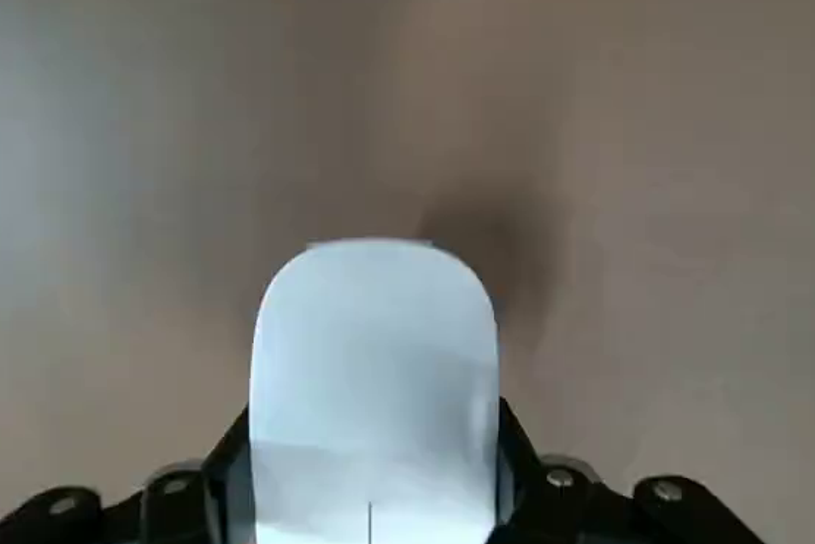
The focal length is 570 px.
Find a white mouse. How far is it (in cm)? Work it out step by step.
Location: (374, 386)
Opposite edges: (249, 402), (497, 402)
Size in the image = 497 - 249 = 248 px
True size: about 5.6 cm
Distance from the camera = focal length * true size / size in the image = 570 * 5.6 / 248 = 12.9 cm
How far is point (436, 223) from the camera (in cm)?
17.0
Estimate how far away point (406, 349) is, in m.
0.13
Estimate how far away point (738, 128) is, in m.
0.15
